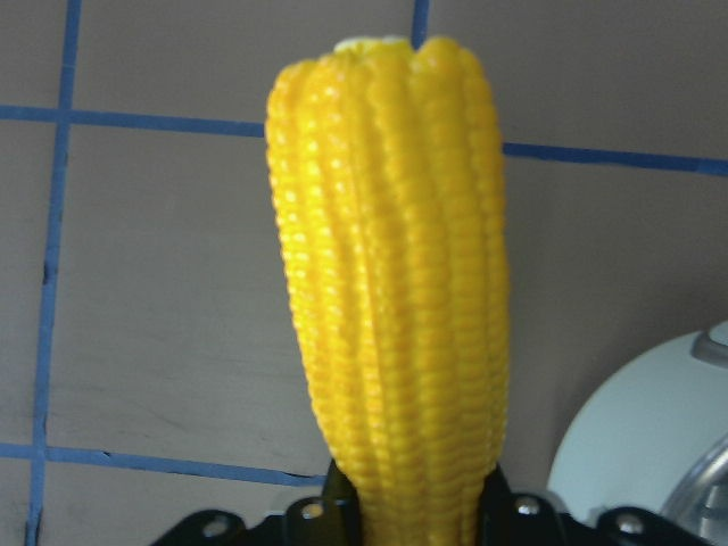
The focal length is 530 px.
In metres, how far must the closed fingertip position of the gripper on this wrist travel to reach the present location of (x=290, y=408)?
0.214

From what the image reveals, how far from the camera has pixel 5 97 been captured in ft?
1.187

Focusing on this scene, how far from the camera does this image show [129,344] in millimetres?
364

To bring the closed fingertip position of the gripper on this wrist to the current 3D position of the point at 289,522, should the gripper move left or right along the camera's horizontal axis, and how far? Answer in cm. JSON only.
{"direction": "left", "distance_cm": 2.8}

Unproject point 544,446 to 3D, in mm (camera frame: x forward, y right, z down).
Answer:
(354, 118, 118)

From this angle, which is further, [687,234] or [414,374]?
[687,234]

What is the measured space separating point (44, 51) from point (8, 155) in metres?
0.076

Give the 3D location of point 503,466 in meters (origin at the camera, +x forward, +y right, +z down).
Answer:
(0.356, 0.091, 0.132)

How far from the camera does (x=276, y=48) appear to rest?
35.2 cm

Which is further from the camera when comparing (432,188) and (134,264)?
(134,264)

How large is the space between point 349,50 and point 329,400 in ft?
0.240

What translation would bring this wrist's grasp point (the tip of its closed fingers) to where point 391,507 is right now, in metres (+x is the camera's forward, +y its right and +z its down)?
(-0.041, -0.007, -0.005)

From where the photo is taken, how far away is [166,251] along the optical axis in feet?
1.184

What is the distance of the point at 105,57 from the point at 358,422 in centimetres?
35.1

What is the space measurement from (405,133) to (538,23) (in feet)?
0.991

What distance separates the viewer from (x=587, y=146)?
346mm

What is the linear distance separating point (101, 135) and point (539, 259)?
1.014 feet

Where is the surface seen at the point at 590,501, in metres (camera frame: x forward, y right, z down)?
(0.273, 0.116, 0.119)

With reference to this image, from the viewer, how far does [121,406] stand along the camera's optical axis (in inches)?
14.42

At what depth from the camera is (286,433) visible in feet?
1.187

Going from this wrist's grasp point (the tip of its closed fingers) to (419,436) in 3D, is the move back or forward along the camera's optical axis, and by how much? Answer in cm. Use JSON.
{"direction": "back", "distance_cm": 4.7}

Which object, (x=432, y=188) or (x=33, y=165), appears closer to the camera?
(x=432, y=188)

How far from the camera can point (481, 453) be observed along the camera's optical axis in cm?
12.0

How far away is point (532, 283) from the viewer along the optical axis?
35.1 centimetres

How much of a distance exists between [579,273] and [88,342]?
33.9 cm
